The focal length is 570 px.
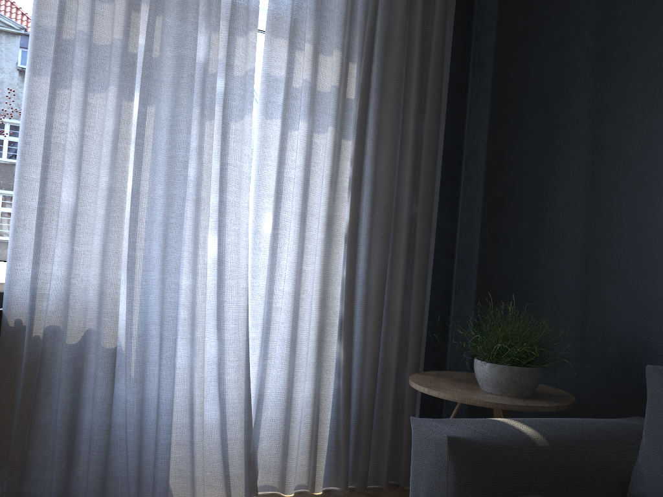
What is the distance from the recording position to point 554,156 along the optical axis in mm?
2452

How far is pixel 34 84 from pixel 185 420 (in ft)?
4.62

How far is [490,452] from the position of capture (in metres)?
1.50

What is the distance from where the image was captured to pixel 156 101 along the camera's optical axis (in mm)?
2272

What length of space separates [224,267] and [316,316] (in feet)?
1.61

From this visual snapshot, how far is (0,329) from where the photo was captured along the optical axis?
6.95 feet

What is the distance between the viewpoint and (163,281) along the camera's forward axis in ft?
7.48

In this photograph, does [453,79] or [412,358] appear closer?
[412,358]

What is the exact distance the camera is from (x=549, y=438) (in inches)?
62.9

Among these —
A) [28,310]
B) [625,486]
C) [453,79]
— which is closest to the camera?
[625,486]

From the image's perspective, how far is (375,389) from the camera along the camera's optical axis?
264cm

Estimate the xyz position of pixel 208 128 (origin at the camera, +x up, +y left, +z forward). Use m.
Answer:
(0.52, 0.50, 2.31)

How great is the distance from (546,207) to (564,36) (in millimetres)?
735

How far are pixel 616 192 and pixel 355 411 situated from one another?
1445 mm

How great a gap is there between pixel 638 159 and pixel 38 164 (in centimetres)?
220

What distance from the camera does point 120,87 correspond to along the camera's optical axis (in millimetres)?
2220

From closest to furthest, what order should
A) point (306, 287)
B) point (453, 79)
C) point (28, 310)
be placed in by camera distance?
point (28, 310)
point (306, 287)
point (453, 79)

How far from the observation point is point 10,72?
96.3 inches

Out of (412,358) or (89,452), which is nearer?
(89,452)

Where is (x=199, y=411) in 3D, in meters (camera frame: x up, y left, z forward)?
(-0.61, 0.53, 2.29)

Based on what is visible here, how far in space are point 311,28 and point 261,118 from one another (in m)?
0.48

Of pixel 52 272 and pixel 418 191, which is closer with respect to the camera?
pixel 52 272

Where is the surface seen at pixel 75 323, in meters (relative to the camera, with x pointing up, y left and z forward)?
(-0.25, 0.96, 2.16)
